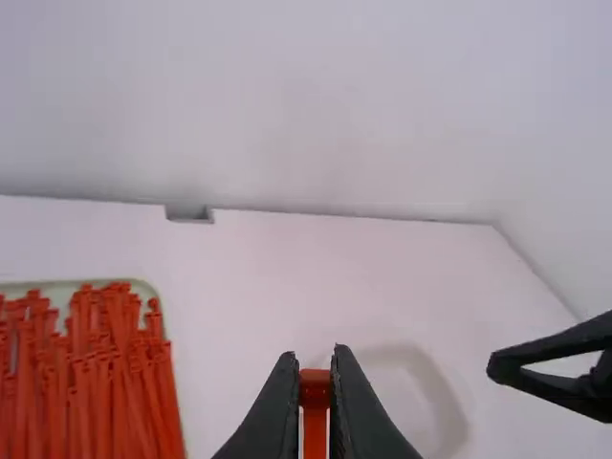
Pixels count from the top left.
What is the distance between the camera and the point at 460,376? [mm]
530 millimeters.
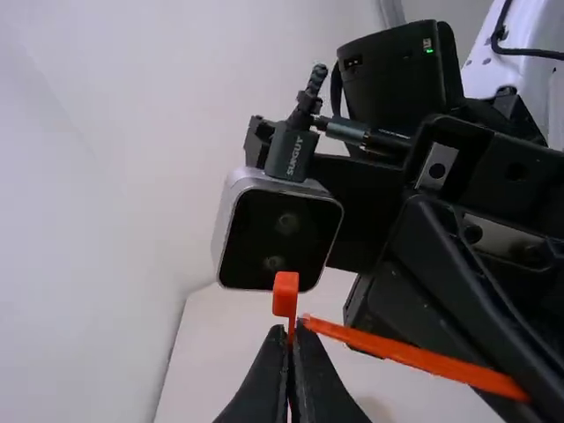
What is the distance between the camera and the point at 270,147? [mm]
124 millimeters.
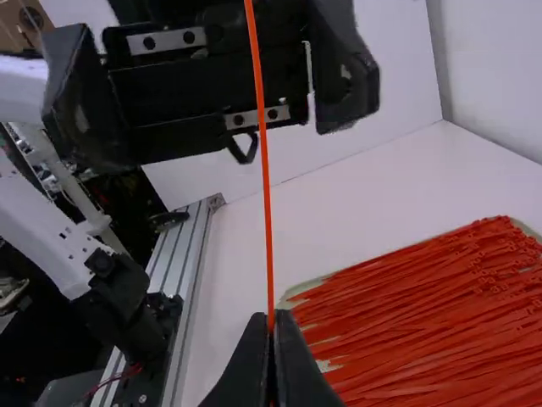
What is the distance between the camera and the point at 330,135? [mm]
848 millimeters.
